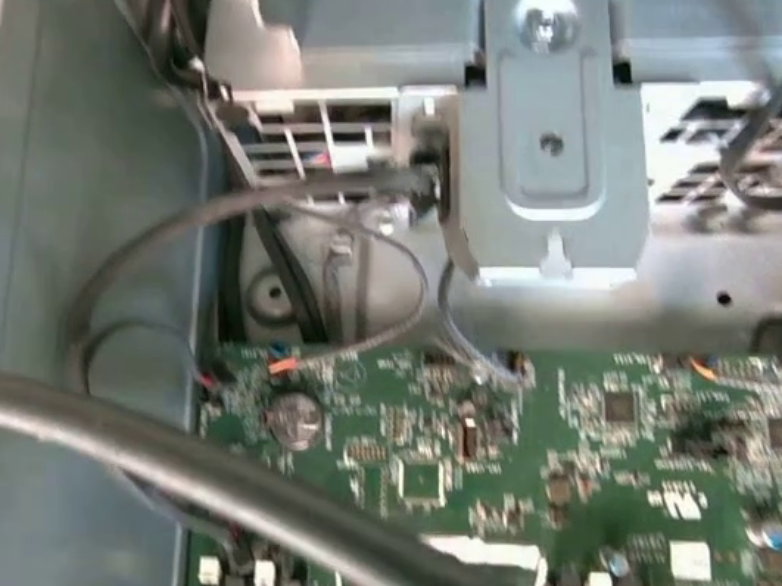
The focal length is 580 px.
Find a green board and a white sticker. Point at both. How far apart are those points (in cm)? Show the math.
Green board: at (639, 460), depth ≈ 21.6 cm
White sticker: at (688, 555), depth ≈ 21.1 cm
Gap across the image ≈ 3.7 cm
Depth gap = 21.6 - 21.1 = 0.5 cm
Distance = √(gap across the image² + depth gap²) = √(3.7² + 0.5²) = 3.7 cm
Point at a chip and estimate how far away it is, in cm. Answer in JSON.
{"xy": [616, 402], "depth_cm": 21.9}
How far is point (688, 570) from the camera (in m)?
0.21
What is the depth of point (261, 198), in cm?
15.3
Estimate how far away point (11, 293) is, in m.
0.12
